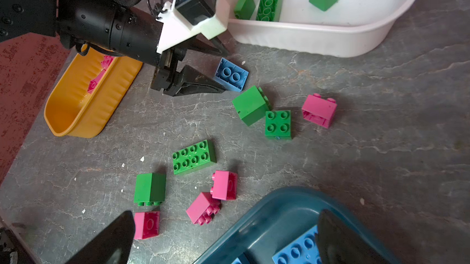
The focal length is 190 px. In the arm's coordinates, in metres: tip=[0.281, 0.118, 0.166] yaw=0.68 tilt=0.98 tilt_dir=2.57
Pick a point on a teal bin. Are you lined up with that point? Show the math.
Teal bin: at (276, 196)
Where the gripper would land if lowered straight down: (271, 215)
Gap right in the picture: about 0.013 m
Gap up in the picture: about 0.015 m
Picture right, in the arm's axes = (cos(yaw), sin(yaw)) = (cos(0.68), sin(0.68)) = (0.778, 0.629)
Picture up, in the arm's axes = (-sin(yaw), cos(yaw)) = (-0.629, 0.778)
Move = gap right * picture right + gap up * picture up = 0.013 * (0.778, 0.629) + 0.015 * (-0.629, 0.778) = (0.001, 0.020) m
Target = tip + move = (0.281, 0.118) + (0.001, 0.020) = (0.282, 0.138) m
Distance to move = sqrt(0.001^2 + 0.020^2) = 0.02002 m
Lined up (within 0.02 m)? 0.02002 >= 0.02, so no
